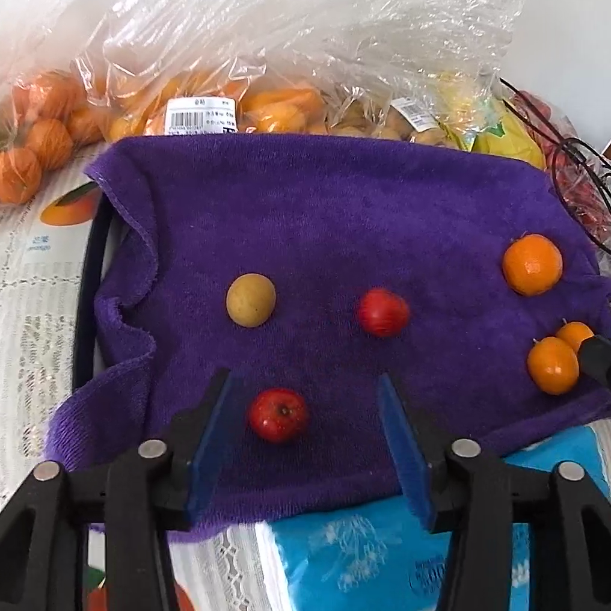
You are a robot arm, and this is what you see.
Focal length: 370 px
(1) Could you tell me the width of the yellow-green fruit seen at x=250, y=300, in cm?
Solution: 2.4 cm
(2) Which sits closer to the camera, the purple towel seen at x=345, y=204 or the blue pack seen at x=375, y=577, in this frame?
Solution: the blue pack
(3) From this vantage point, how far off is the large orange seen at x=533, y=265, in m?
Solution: 0.208 m
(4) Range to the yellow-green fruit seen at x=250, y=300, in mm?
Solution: 170 mm
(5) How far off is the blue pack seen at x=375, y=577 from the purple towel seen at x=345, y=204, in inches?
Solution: 8.4 in
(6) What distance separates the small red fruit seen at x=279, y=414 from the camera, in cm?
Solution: 14.5 cm
